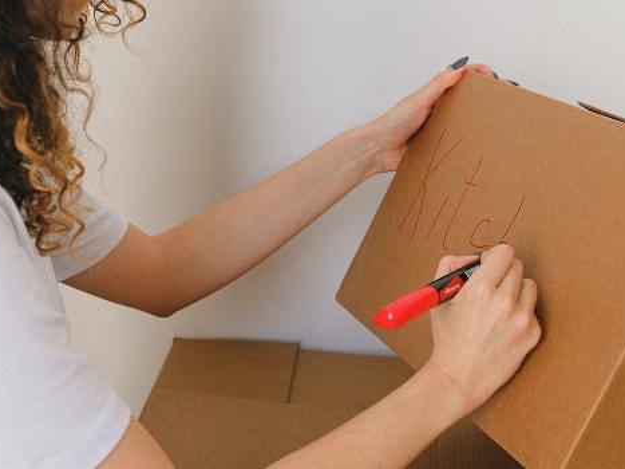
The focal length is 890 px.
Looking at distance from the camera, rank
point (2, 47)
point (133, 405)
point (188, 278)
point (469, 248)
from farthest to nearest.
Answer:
point (133, 405)
point (188, 278)
point (469, 248)
point (2, 47)

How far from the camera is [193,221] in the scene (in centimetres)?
92

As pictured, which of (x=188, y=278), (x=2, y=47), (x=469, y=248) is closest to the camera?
(x=2, y=47)

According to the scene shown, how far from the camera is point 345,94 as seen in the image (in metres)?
0.97

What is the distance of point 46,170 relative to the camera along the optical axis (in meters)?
0.68

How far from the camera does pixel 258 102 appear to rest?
1.00 m

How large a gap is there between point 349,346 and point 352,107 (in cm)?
31

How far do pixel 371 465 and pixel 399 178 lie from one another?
1.02 feet

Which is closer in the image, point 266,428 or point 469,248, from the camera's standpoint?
point 469,248

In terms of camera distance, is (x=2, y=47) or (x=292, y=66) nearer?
(x=2, y=47)

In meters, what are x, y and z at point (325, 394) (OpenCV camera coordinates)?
(0.02, 0.18, 1.02)

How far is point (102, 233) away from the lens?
0.82 m

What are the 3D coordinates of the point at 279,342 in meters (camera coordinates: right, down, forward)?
(-0.04, 0.14, 1.13)

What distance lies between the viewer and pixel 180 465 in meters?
0.88

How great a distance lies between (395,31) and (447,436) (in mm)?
418

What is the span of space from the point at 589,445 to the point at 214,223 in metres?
0.47

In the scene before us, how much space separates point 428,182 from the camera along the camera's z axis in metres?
0.79

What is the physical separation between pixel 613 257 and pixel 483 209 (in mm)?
140

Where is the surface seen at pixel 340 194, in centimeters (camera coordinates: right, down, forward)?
(3, -4, 91)

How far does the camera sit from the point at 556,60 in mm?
898

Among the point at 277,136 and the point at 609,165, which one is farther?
the point at 277,136

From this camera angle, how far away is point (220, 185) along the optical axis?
1058 millimetres

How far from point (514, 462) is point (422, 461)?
92mm
